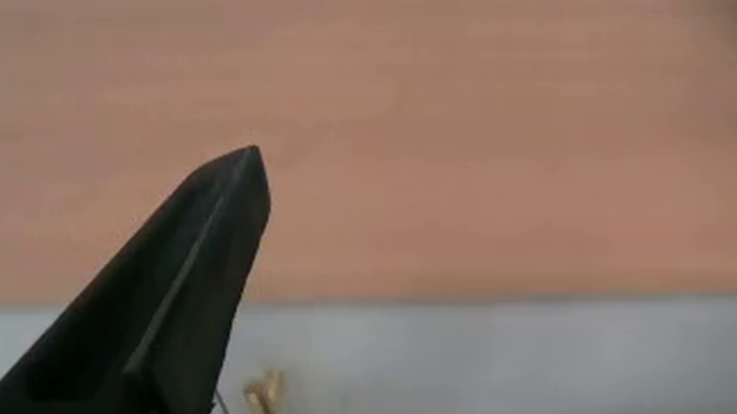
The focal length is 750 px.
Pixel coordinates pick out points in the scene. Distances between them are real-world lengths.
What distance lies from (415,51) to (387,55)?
18 millimetres

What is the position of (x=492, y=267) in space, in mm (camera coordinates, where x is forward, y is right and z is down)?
(334, 58, 27)

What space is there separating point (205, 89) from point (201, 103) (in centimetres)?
1.4

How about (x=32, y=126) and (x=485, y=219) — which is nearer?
(x=485, y=219)

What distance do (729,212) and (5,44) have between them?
48.8cm

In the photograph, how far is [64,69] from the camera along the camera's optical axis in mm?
514

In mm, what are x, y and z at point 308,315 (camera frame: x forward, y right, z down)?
(366, -27, 52)

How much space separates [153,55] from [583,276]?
0.33m

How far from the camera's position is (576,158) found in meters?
0.38

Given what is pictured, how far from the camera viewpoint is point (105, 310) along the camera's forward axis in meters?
0.10

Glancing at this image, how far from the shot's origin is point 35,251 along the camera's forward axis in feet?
1.26

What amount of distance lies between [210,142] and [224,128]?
0.01 meters

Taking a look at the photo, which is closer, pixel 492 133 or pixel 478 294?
pixel 478 294

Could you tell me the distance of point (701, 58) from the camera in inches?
17.52

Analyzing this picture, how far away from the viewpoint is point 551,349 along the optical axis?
37.5cm

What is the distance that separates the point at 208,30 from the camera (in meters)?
0.54

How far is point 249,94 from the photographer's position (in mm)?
467

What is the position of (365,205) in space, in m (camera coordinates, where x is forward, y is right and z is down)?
(0.377, 0.000, -0.001)

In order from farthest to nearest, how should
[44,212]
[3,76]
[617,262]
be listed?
[3,76] > [44,212] > [617,262]

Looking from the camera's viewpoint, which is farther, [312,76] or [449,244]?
[312,76]

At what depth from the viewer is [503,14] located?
0.51 m

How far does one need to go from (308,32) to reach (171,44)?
0.302ft

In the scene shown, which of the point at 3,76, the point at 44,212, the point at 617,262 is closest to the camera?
the point at 617,262
